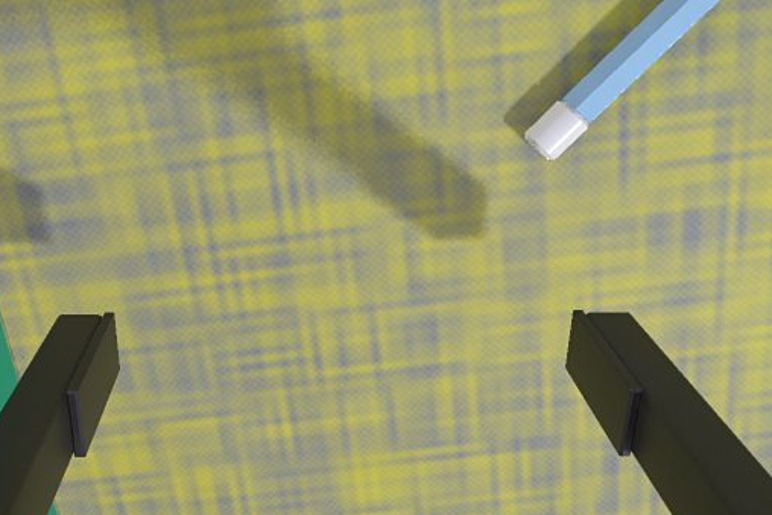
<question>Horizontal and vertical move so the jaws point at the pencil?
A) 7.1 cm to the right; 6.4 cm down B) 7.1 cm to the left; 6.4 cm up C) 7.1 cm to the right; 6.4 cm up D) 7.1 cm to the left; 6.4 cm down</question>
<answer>C</answer>
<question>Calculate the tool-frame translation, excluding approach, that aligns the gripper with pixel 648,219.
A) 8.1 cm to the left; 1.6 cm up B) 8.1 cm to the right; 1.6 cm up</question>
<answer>B</answer>
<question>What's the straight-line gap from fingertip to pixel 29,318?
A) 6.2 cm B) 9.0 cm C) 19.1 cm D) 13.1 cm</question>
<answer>B</answer>
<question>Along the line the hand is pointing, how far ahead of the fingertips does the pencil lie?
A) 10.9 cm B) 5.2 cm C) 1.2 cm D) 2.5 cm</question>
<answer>D</answer>
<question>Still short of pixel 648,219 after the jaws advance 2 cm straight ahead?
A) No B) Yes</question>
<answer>B</answer>
